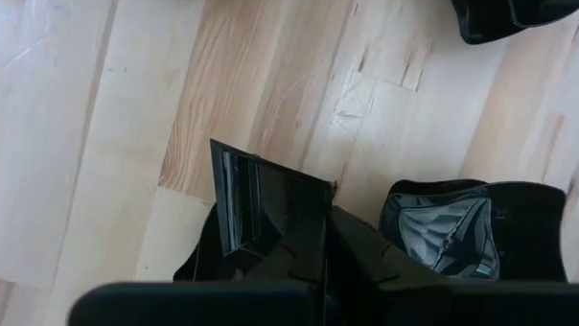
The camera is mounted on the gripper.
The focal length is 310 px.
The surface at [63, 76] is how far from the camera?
It's 0.172 metres away.
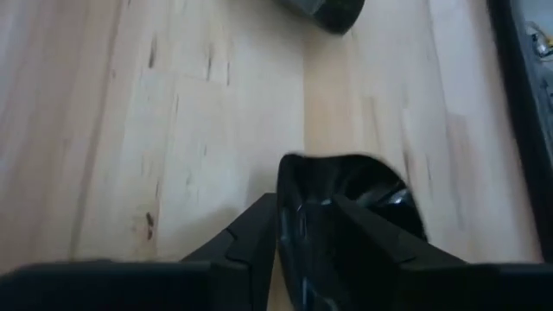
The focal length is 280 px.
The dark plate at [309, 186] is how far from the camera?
It's 0.129 metres away.
